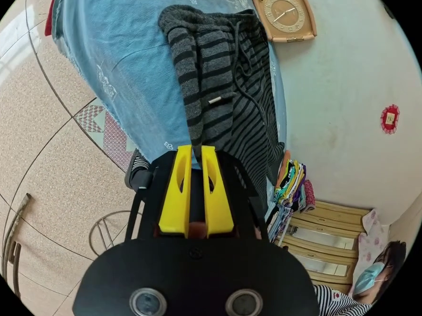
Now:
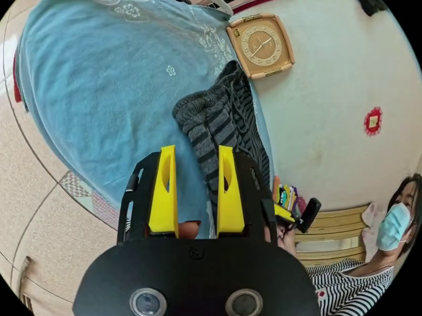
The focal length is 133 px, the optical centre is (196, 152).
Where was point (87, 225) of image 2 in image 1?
[94, 161]
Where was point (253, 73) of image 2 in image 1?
[274, 36]
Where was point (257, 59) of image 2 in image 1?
[280, 24]
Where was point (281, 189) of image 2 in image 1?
[290, 164]
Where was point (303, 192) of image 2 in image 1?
[312, 174]
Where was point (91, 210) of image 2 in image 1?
[100, 147]
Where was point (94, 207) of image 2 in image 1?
[105, 143]
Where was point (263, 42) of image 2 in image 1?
[286, 10]
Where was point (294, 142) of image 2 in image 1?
[310, 116]
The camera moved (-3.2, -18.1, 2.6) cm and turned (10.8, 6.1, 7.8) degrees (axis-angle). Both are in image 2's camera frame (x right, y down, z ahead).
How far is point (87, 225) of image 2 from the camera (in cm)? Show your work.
Same point in image 1: (94, 161)
Lens distortion: too large to triangulate
Depth ~ 60.2 cm
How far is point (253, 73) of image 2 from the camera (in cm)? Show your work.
Same point in image 1: (274, 36)
Lens distortion: too large to triangulate
Depth ~ 79.1 cm
